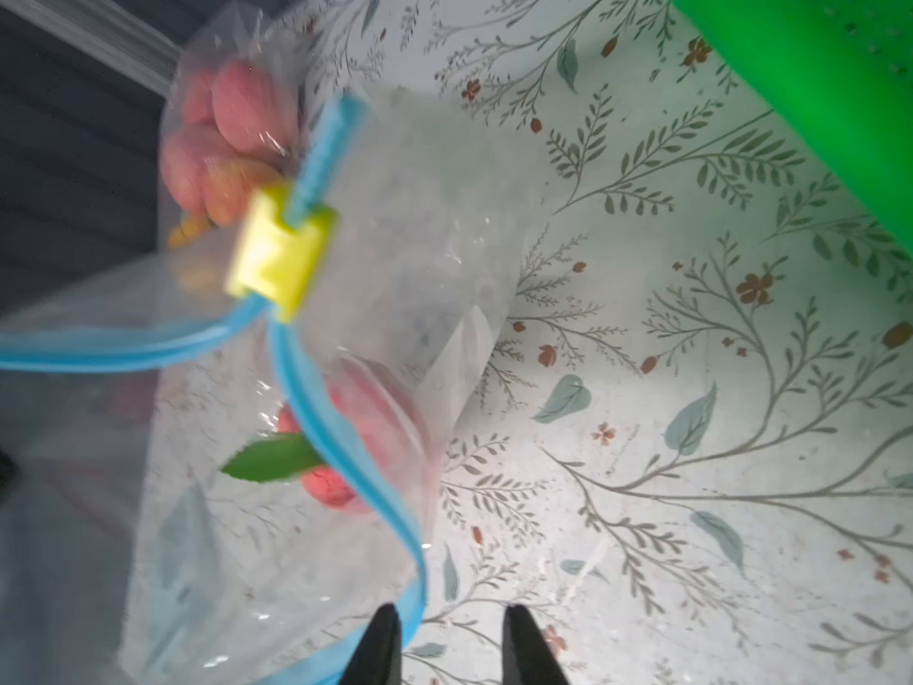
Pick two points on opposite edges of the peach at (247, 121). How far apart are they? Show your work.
True span ≈ 6.1 cm
Opposite edges: (232, 145), (273, 81)
Span in the image = √((273 - 232)² + (145 - 81)²) = 76 px
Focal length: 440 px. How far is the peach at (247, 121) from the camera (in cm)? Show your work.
Distance from the camera = focal length · true span / span in the image = 440 · 6.1 / 76 = 35.3 cm
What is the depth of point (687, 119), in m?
0.207
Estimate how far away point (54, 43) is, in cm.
50.5
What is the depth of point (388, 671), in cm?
7.5
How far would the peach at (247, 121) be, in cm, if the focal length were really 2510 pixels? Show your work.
Distance from the camera = focal length · true span / span in the image = 2510 · 6.1 / 76 = 201.5 cm
